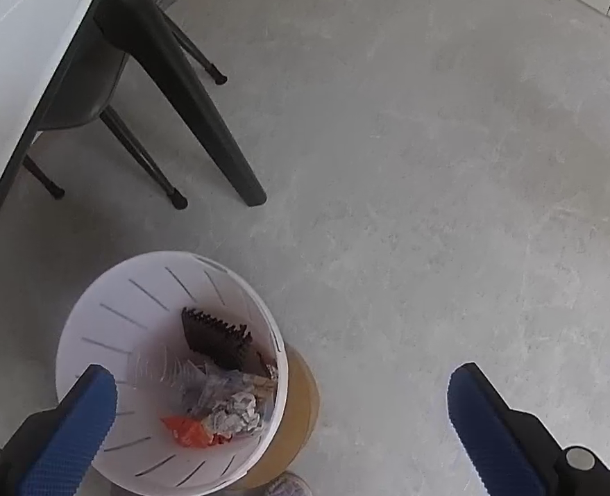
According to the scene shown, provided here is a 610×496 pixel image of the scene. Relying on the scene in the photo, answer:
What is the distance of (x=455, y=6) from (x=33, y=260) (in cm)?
155.5

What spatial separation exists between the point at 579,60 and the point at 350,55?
782 mm

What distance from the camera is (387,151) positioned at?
3.439 ft

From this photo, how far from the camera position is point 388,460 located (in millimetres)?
797

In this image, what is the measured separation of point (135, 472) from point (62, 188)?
3.260 feet

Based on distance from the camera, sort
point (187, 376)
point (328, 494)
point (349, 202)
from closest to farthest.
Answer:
1. point (187, 376)
2. point (328, 494)
3. point (349, 202)

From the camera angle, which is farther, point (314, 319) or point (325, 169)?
point (325, 169)

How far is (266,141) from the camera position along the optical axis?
109.6 cm

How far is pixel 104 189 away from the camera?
110.0 centimetres

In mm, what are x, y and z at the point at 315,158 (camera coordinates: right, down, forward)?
(27, -224, 1062)

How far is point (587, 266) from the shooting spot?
0.89 metres

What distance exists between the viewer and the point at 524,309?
87.4 cm

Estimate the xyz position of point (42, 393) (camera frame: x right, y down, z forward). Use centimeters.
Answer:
(-67.3, 37.7, 90.9)

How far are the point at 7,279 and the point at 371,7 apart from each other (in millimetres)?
1424

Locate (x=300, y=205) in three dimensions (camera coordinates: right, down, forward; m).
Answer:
(-0.010, -0.102, 1.020)

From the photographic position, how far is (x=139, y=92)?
48.04 inches

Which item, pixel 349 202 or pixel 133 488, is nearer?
pixel 133 488

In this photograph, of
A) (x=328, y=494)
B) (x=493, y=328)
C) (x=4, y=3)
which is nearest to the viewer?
(x=4, y=3)

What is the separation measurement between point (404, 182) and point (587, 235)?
1.645ft

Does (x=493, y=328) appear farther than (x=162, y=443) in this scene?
Yes

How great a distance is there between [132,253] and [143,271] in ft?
2.06

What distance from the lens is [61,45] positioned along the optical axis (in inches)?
10.18

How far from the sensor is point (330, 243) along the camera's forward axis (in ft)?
3.21
